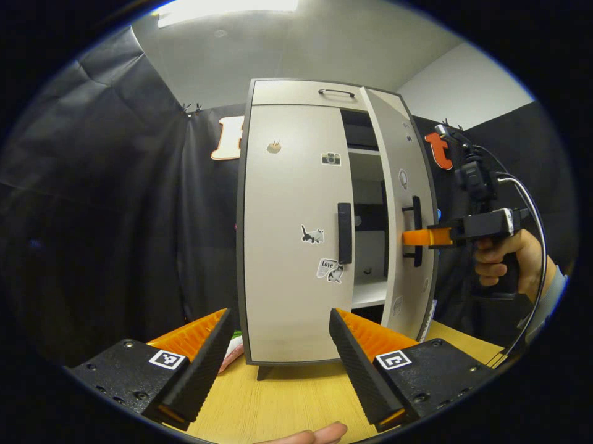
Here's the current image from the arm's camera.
camera-nearest of point 173,153 and point 204,347: point 204,347
distance between point 236,142 and point 173,153: 31 centimeters
point 333,234 depth from viewpoint: 43 centimeters
camera range to point 272,221: 42 centimeters
greater camera distance (point 383,208, point 301,340): point 383,208
point 236,142 camera range: 83 centimeters
